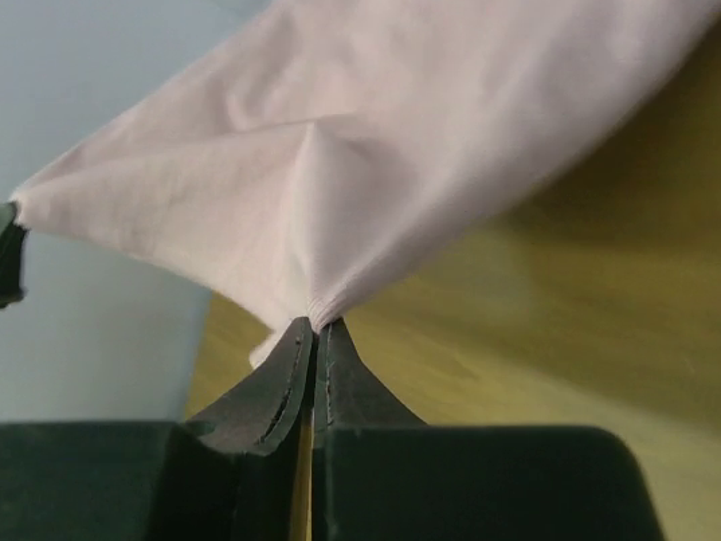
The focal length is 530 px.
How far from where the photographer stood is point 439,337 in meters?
0.480

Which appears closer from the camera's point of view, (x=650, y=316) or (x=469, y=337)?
(x=650, y=316)

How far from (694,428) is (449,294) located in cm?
20.9

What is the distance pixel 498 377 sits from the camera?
0.429m

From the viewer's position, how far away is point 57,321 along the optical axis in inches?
30.35

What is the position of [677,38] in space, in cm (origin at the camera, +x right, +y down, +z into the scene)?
(19.7, -14.5, 33.2)

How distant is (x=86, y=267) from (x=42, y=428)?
0.845 meters

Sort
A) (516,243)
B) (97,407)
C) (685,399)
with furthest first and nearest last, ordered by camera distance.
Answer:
(97,407), (516,243), (685,399)

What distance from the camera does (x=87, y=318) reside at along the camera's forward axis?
797 mm

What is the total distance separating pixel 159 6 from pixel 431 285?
61.5 centimetres

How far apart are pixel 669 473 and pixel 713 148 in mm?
203

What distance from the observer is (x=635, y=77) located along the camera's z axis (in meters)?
0.331

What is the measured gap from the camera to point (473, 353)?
1.478 feet

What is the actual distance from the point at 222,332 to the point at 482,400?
1.532ft

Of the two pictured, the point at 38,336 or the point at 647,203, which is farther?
the point at 38,336

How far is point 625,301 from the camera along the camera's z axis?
1.196ft

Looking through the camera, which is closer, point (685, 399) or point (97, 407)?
point (685, 399)

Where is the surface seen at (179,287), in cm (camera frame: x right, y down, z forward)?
(-30.4, 2.9, 87.9)

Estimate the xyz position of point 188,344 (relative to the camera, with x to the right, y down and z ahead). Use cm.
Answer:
(-29.8, 12.8, 91.0)

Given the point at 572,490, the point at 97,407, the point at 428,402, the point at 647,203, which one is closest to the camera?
the point at 572,490

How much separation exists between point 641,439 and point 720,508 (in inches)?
2.01

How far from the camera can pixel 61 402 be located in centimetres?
79.8

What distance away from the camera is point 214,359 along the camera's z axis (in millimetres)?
796
